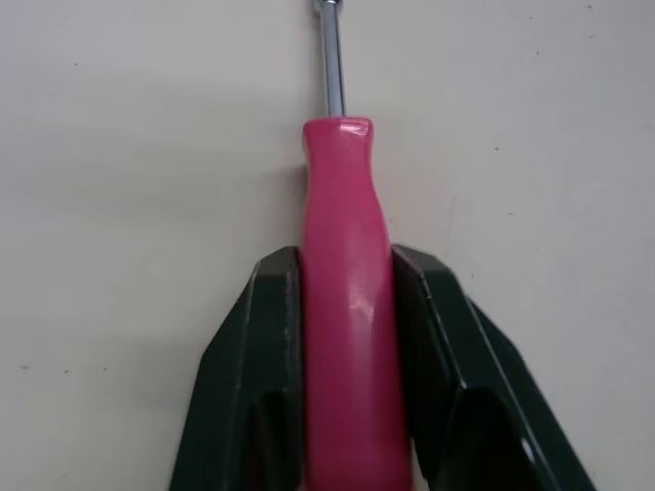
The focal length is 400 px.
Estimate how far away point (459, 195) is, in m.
0.120
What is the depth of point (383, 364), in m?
0.074
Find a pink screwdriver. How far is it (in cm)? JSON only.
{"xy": [358, 440], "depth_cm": 6.8}
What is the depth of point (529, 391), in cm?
5.9
